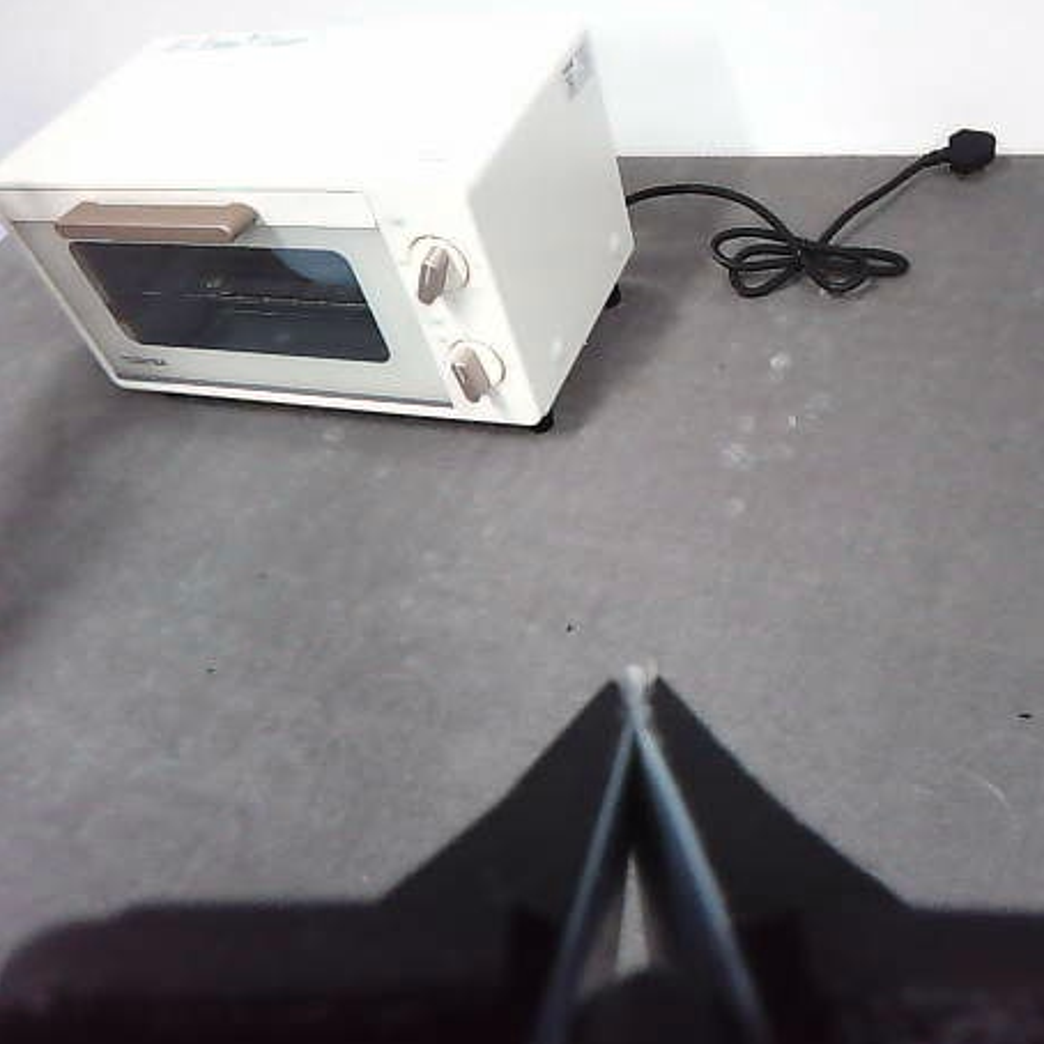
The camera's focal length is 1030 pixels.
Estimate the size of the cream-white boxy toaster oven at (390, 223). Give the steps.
Actual size ≈ 41.2 cm
Endpoints: (8, 223), (628, 223)
Size in the image = 628 − 8 = 620 px
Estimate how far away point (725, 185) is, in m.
0.888
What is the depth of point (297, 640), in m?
0.621
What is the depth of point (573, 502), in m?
0.660
